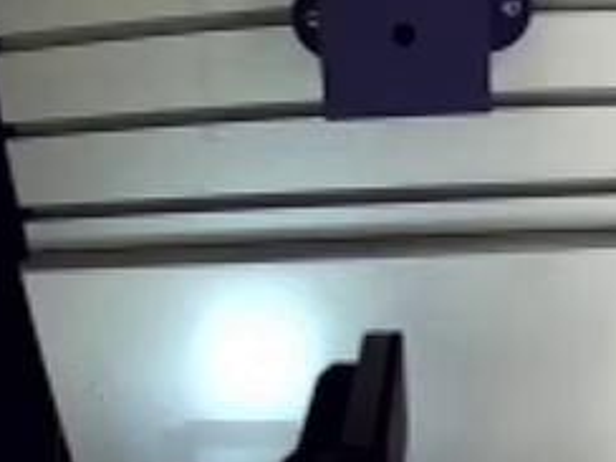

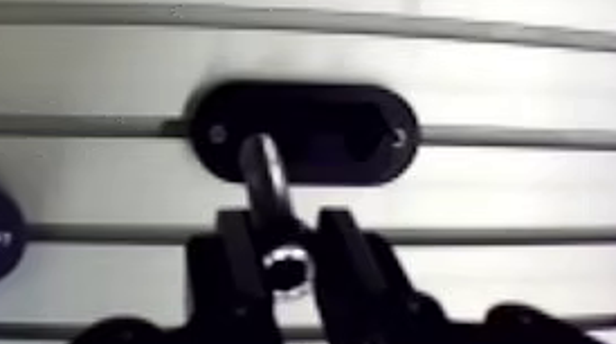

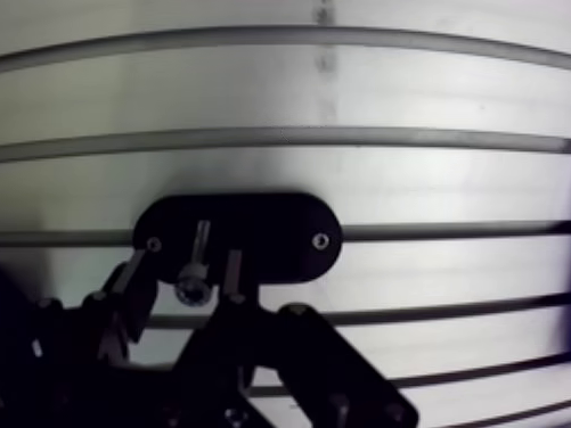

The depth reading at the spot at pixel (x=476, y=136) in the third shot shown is 8.7 inches.
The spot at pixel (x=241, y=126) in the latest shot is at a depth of 8.1 inches.
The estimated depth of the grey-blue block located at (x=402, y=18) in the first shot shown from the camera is 16.2 inches.
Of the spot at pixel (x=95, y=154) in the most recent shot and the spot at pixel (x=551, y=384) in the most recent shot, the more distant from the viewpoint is the spot at pixel (x=551, y=384) in the most recent shot.
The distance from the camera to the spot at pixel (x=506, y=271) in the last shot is 9.3 inches.
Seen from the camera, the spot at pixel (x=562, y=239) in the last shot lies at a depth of 9.2 inches.
